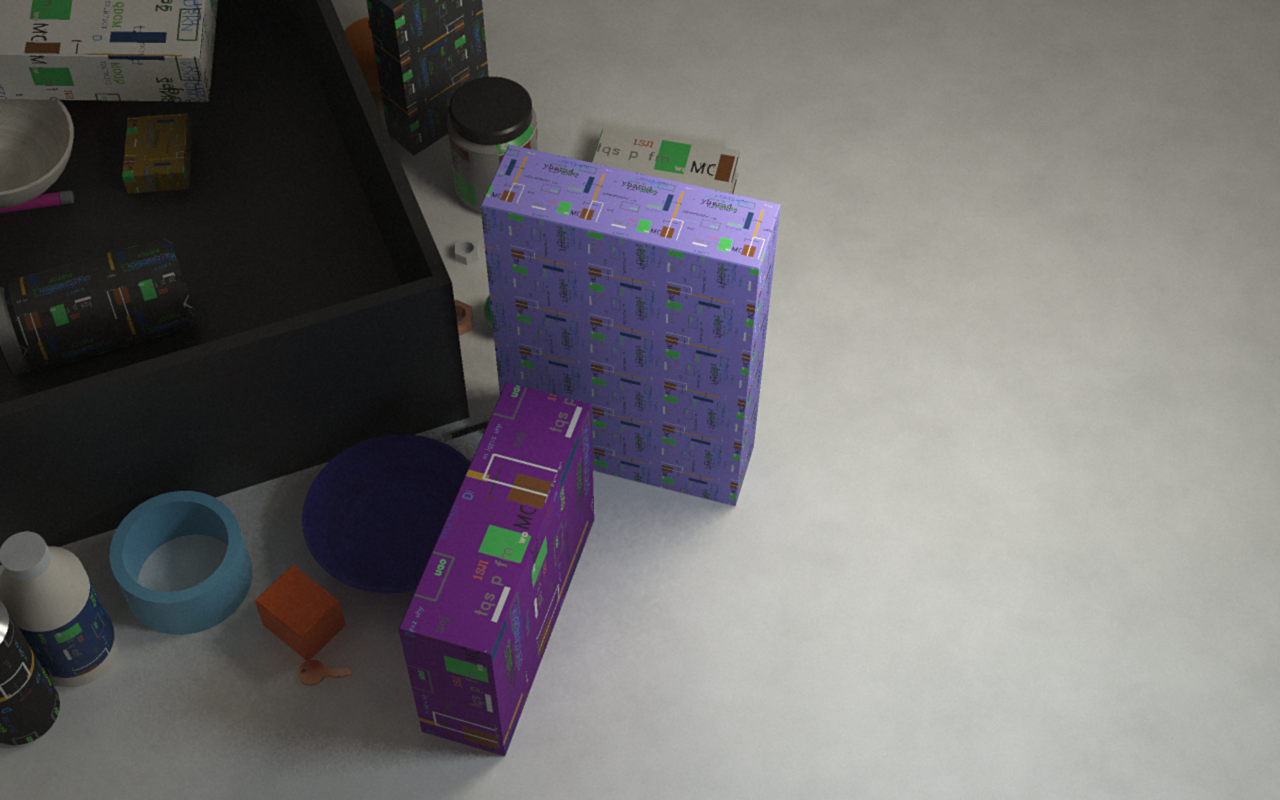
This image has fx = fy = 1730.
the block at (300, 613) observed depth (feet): 4
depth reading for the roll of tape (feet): 4
